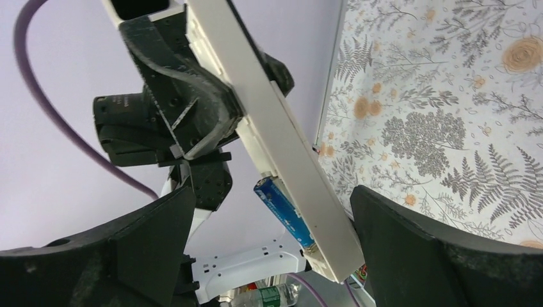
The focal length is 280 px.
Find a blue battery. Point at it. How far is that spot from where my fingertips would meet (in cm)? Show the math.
Where the fingertips would meet: at (272, 190), depth ≈ 14.9 cm
Blue battery: at (266, 188), depth ≈ 14.1 cm
Forward = object depth - fingertip depth = 14.1 - 14.9 = -0.8 cm
Right of the fingertips ≈ -0.3 cm
Down from the fingertips ≈ -0.2 cm
Straight-line distance = sqrt(forward^2 + right^2 + down^2) = sqrt((-0.8)^2 + (-0.3)^2 + (-0.2)^2) = 0.9 cm
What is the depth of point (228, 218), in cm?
80.8
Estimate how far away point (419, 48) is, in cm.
45.2
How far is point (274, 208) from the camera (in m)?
0.14
